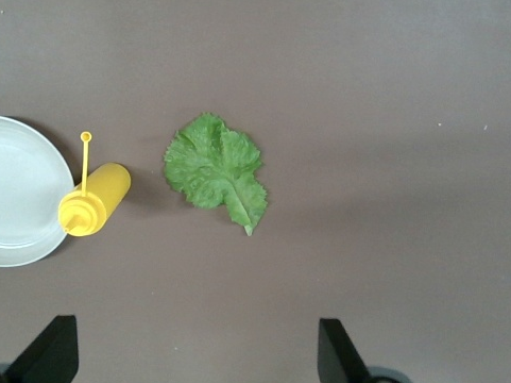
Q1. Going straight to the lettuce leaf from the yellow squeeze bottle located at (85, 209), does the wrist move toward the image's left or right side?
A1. Right.

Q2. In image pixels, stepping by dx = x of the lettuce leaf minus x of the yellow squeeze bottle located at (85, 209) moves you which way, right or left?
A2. Right.

